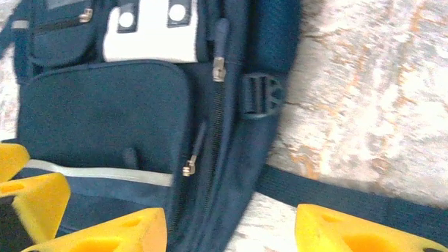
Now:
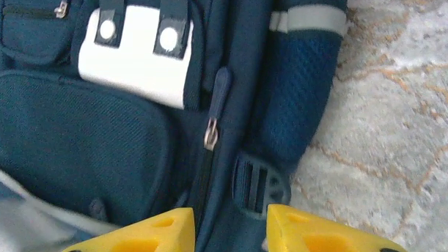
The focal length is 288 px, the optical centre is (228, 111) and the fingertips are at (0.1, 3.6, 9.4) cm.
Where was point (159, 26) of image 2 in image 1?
[169, 6]
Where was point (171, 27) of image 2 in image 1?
[178, 4]
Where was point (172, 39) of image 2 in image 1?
[180, 12]
